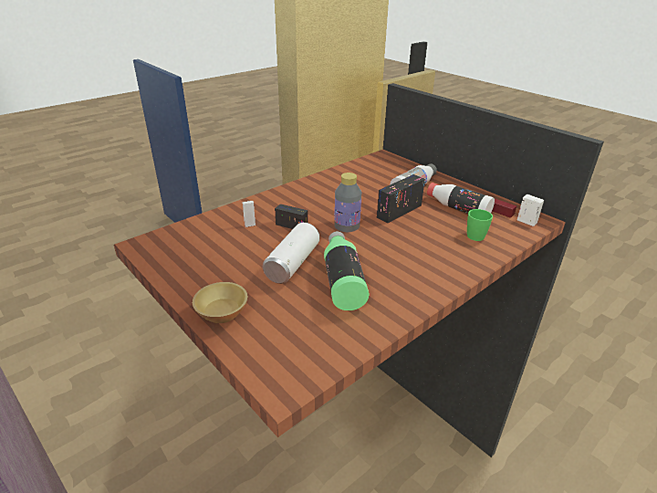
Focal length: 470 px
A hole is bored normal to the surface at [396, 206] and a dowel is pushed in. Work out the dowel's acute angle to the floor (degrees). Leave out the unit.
0
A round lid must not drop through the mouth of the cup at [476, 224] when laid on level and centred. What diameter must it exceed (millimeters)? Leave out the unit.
42
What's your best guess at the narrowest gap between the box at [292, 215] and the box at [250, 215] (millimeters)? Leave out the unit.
42
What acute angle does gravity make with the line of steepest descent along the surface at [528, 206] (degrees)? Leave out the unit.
0
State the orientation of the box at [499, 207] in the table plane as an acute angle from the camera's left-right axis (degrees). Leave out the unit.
41
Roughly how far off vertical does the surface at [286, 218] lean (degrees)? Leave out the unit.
0
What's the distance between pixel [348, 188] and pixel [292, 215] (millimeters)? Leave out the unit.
126
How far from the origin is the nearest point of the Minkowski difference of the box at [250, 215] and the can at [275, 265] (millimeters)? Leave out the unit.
108
